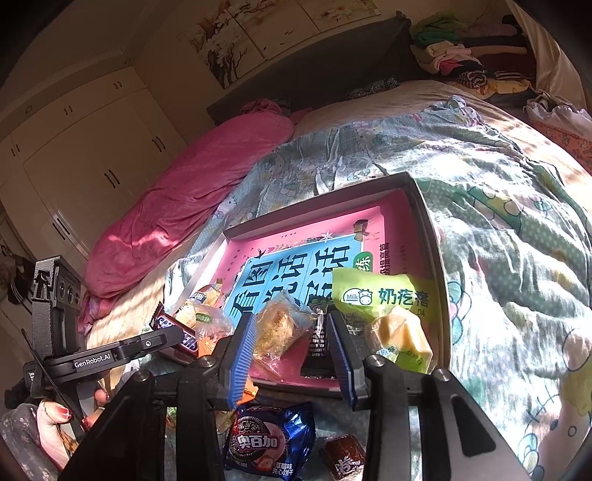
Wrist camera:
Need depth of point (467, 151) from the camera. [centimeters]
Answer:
Roughly 25.0 cm.
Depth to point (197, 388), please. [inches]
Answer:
It's roughly 2.4 in from the lens.
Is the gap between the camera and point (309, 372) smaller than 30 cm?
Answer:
Yes
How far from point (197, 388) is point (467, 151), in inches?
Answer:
Looks like 16.4 in.
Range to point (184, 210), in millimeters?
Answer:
It's about 649 mm away.
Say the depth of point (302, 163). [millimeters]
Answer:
Looks like 526 mm.
